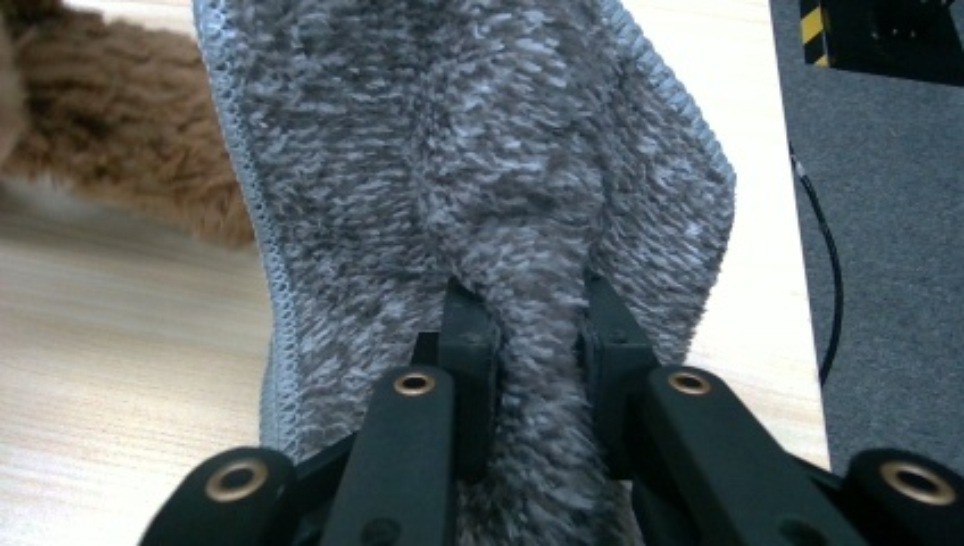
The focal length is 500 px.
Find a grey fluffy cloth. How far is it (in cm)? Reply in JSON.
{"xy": [478, 160], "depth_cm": 8.2}
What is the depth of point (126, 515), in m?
0.156
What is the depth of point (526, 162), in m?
0.081
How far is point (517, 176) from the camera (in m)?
0.081
